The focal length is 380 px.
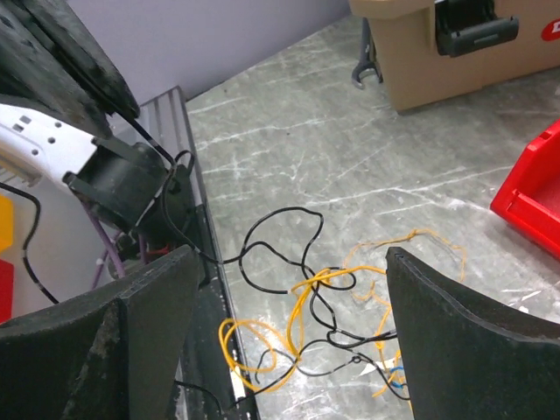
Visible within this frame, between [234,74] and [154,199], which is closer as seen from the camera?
[154,199]

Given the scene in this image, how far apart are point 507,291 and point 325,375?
0.594 ft

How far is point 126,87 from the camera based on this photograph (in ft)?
0.302

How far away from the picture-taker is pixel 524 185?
327 millimetres

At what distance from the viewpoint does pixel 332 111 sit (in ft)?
1.697

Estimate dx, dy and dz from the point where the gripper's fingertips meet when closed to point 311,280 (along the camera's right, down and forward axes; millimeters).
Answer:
(29, 57, 253)

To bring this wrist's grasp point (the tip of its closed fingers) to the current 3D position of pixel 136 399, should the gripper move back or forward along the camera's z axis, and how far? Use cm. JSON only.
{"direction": "back", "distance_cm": 5.1}

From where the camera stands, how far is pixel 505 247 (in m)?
0.343

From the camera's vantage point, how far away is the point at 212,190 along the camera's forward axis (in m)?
0.527

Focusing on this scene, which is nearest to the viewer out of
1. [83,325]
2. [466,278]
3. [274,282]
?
[83,325]

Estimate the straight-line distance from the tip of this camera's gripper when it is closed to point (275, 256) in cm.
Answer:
28.8

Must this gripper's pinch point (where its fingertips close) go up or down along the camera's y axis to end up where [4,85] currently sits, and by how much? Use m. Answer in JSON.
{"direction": "up", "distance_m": 0.052}

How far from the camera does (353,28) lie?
591 millimetres

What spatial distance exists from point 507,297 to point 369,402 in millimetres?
153

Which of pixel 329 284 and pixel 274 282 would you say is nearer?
pixel 329 284

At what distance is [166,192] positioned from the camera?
45.7 cm

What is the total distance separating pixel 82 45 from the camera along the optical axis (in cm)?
8.6

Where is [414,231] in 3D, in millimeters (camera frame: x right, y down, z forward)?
(140, 22, 386)

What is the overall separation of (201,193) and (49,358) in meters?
0.470

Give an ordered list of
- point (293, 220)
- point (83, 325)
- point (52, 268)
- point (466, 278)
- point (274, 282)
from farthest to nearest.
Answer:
point (52, 268)
point (293, 220)
point (274, 282)
point (466, 278)
point (83, 325)

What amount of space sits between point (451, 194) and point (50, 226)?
0.587m

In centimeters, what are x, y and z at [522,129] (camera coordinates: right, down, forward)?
(26.5, -8.7, 39.5)

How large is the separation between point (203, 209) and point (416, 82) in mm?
307

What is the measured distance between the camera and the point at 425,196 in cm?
40.0

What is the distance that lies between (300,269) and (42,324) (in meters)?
0.347

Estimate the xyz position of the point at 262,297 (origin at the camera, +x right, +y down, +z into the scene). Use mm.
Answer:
(-19, 95, 415)

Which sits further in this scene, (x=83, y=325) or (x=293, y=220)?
(x=293, y=220)
